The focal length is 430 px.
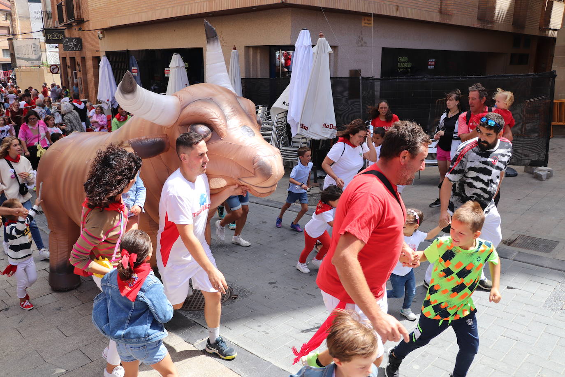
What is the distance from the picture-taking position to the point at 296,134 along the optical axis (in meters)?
9.10

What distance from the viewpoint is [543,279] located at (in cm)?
500

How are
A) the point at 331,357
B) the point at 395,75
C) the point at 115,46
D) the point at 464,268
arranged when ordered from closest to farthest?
the point at 331,357 → the point at 464,268 → the point at 395,75 → the point at 115,46

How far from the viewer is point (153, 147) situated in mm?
3793

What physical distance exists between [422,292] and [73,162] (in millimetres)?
4044

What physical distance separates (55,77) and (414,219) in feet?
154

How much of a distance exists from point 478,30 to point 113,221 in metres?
17.9

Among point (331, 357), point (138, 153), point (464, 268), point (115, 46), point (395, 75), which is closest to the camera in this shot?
point (331, 357)

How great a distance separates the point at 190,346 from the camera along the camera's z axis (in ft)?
12.8

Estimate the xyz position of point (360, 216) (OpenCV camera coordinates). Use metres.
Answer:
(0.42, 0.15, 2.28)

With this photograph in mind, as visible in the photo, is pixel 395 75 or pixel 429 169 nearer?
pixel 429 169

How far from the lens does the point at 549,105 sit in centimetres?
902

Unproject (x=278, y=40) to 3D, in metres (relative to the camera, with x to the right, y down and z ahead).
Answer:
(-0.10, -3.72, 10.80)

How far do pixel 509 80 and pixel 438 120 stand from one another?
66.1 inches

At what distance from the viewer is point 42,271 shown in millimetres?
5582

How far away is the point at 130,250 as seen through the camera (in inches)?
106

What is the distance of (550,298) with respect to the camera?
457 cm

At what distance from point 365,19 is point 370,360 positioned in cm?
1159

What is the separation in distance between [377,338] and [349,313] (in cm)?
23

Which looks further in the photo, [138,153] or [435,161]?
[435,161]

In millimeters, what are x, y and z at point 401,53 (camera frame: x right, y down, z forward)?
(3922, -4437, 14172)

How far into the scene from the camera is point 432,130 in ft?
33.7

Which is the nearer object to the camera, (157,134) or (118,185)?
(118,185)
